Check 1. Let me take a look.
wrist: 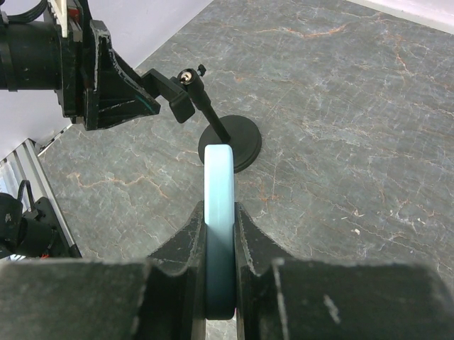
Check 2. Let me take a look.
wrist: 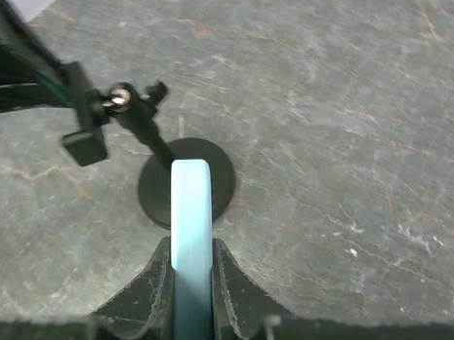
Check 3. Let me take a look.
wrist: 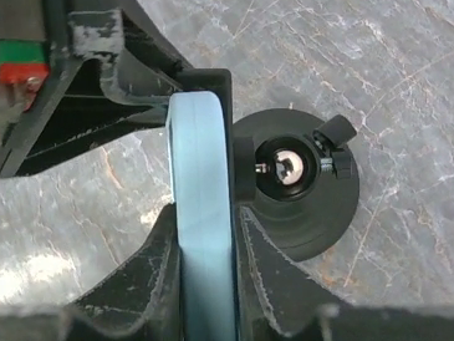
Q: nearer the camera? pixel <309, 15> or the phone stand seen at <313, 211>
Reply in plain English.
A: The phone stand seen at <313, 211> is nearer the lens.
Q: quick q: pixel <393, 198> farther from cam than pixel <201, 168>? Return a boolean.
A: true
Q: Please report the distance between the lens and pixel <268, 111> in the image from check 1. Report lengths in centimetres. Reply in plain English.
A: Its depth is about 49.1 cm.
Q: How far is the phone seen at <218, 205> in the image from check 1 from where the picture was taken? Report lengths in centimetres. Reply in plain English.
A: Around 11.0 cm.
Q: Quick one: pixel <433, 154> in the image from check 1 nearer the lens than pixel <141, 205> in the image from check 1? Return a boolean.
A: true
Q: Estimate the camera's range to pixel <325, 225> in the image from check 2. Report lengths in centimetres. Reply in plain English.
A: 38.9 cm.
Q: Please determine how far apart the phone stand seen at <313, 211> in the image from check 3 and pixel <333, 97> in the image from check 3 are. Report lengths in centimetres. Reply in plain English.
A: Estimated: 9.7 cm.
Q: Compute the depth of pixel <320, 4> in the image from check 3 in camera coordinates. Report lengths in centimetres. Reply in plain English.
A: Looks like 40.5 cm.
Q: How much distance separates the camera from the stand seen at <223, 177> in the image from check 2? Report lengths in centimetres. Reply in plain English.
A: Somewhere near 41.9 cm.
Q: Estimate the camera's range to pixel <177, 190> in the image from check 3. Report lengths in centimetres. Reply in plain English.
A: That's 10.8 cm.
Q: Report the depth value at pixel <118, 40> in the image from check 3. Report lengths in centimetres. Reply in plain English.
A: I'd estimate 8.9 cm.
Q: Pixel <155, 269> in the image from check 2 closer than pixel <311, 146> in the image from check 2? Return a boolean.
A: true
